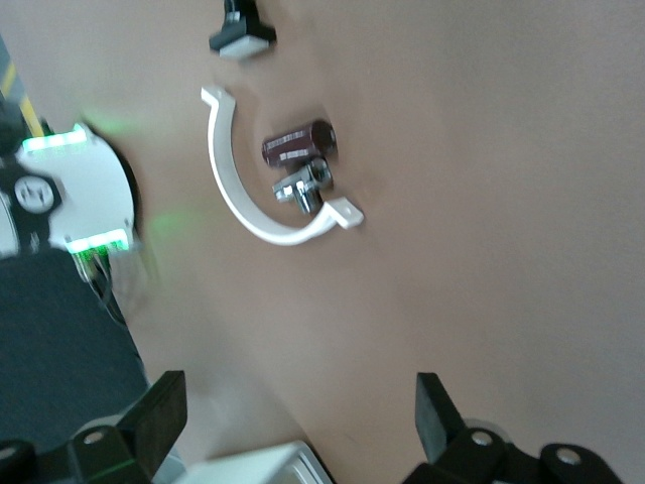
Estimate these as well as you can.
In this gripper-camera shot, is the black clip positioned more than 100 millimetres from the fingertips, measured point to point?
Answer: yep
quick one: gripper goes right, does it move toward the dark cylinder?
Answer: nope
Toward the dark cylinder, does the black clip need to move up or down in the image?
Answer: down
